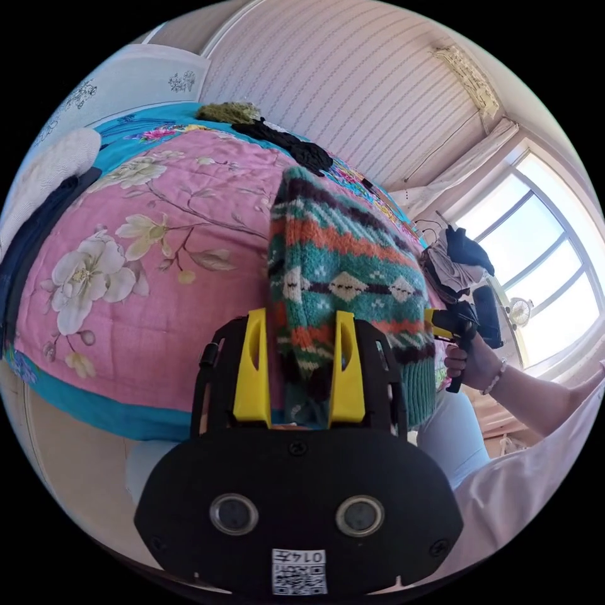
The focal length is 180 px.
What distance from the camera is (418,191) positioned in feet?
4.97

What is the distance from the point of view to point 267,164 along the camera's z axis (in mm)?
414

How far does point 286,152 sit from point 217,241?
0.71 meters

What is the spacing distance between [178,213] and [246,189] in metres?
0.16

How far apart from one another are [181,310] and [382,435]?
0.18 metres

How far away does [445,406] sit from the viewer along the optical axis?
377 mm

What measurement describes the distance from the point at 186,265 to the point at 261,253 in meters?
0.10

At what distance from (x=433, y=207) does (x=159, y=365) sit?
2.59 metres

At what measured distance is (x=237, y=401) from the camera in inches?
2.52

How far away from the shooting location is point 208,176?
266 millimetres

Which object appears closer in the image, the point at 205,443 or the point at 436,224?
the point at 205,443

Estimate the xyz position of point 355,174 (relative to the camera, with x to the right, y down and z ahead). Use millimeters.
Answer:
(410, -1114, 1185)

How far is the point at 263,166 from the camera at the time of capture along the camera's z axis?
39.3cm

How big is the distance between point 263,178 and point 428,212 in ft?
7.40

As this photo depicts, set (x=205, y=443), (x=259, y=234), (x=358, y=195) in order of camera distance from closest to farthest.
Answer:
(x=205, y=443) → (x=259, y=234) → (x=358, y=195)

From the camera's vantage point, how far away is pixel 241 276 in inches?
7.95

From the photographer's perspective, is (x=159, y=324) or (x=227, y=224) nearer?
(x=159, y=324)

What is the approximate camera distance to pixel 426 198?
156.1cm

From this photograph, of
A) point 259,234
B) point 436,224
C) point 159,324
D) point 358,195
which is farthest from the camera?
point 436,224

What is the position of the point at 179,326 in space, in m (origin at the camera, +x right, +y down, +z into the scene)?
(-0.121, 0.016, 0.144)

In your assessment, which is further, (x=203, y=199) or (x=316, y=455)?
(x=203, y=199)

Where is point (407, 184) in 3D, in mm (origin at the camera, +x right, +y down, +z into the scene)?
(1220, -1483, 1605)

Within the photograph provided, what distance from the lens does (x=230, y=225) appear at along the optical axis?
0.23 metres
